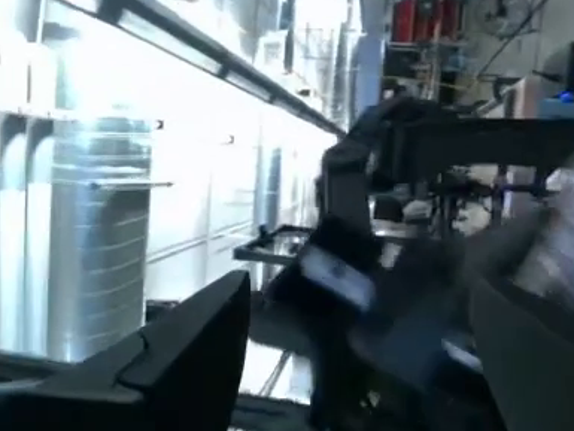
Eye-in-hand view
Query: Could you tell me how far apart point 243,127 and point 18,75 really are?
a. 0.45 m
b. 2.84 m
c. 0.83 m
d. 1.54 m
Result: b
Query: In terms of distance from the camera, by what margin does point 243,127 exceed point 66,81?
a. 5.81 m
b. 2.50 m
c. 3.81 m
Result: b
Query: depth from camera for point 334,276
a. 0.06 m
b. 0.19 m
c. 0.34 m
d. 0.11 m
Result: b
